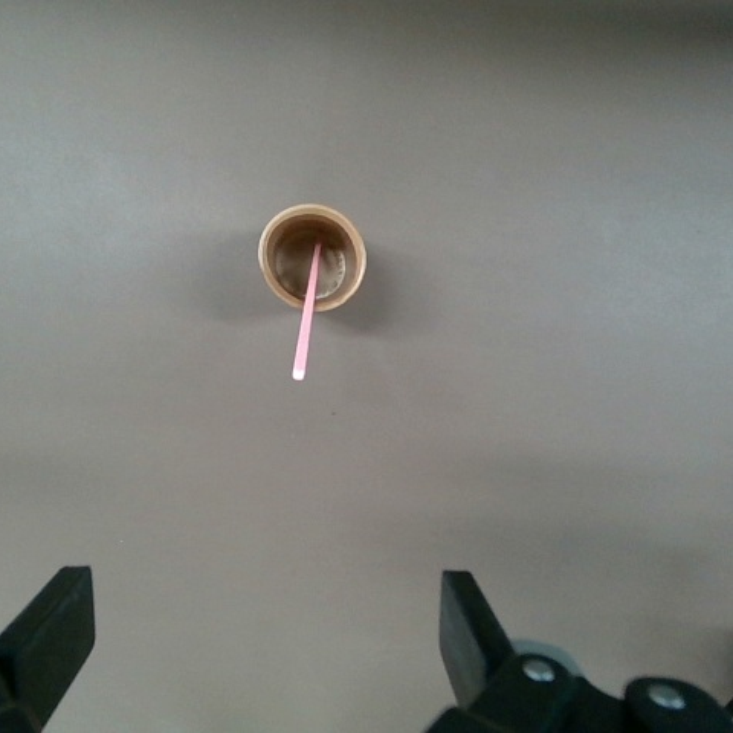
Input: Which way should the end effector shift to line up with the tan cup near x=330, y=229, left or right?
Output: right
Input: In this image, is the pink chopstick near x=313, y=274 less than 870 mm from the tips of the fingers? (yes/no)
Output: Yes
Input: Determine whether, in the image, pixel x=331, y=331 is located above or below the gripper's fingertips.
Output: Above
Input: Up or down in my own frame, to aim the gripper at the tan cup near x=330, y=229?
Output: up
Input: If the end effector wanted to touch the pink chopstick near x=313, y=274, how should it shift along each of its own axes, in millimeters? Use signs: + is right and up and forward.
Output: (15, 100, 354)
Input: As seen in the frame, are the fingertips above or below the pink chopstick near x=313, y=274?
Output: Below
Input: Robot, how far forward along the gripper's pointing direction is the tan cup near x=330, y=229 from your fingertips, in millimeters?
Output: 354
